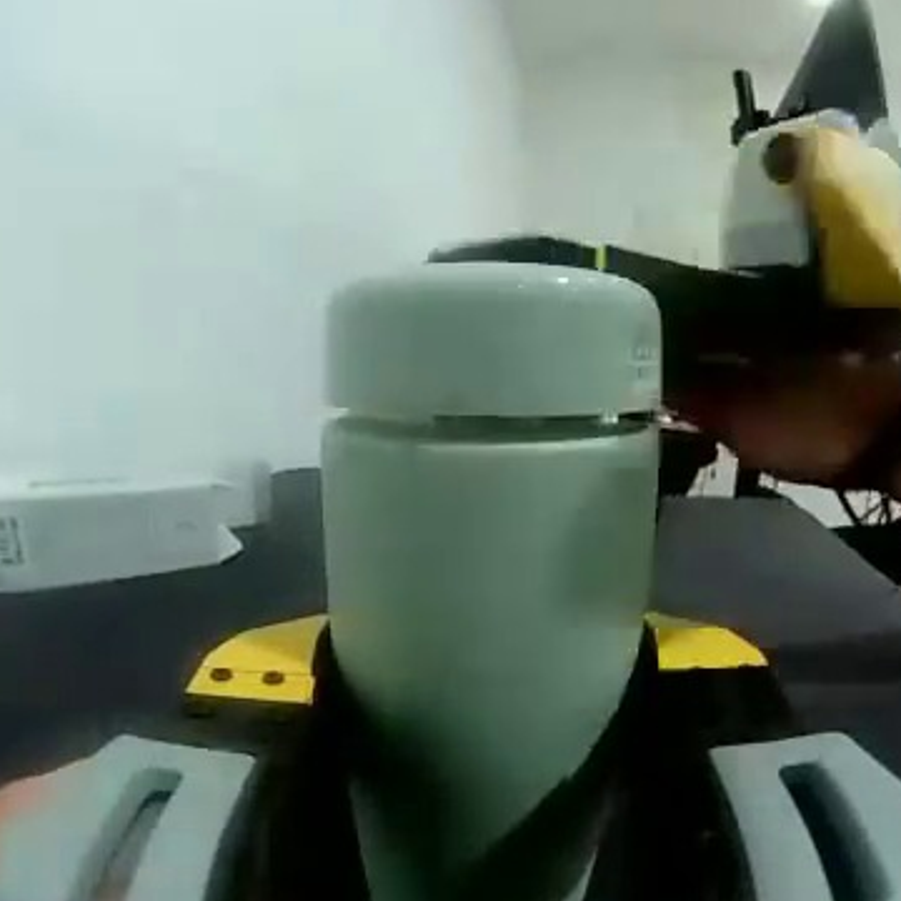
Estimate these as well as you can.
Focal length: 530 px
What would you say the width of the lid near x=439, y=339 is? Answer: roughly 0.020 meters
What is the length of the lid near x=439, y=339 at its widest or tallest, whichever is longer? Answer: roughly 0.050 meters
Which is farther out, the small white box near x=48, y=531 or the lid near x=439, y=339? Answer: the small white box
